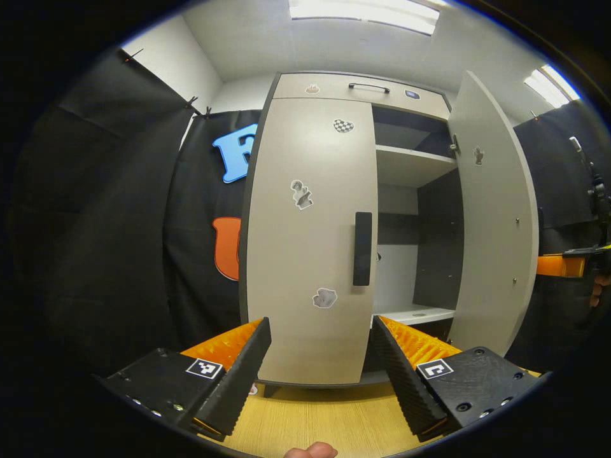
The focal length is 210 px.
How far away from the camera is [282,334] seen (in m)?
0.359

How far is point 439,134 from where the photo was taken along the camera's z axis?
460 millimetres

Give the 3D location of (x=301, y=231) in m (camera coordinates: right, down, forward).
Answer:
(-0.008, 0.006, 0.379)

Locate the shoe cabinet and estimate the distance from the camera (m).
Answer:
(360, 95), 0.407 m

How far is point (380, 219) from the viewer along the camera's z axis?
679 millimetres

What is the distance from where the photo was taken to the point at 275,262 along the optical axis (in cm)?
37.5

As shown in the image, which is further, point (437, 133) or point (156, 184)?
point (156, 184)

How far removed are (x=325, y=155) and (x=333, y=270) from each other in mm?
258

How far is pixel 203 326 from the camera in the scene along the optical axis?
0.782m

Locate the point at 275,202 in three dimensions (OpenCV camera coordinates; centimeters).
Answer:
(-5.7, -5.7, 38.4)

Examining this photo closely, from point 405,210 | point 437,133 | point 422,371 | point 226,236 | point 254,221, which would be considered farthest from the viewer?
point 226,236

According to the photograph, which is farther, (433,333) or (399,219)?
(399,219)

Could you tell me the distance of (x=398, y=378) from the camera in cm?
6.9

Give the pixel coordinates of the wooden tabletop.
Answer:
(329, 420)

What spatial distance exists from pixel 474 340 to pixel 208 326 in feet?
3.330

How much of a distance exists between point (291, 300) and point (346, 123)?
1.454 feet

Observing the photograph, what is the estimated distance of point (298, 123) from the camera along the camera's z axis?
1.305 ft

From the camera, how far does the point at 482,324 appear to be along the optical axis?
0.265 metres

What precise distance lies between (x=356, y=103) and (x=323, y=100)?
8.2 cm
